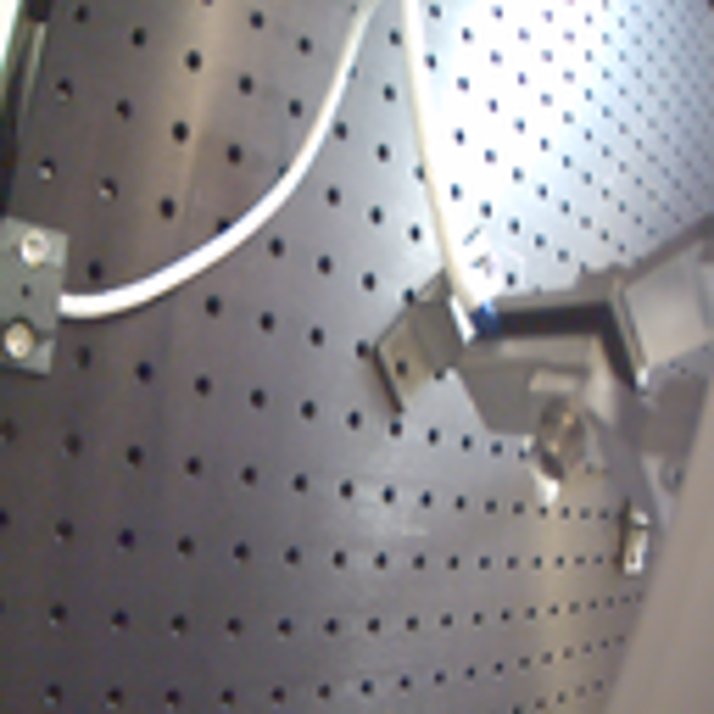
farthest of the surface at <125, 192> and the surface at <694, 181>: the surface at <694, 181>
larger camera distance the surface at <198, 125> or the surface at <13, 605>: the surface at <198, 125>
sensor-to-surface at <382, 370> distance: 10.9 inches
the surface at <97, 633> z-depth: 7.9 inches
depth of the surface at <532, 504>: 13.5 inches
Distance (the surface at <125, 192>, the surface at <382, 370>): 5.2 inches
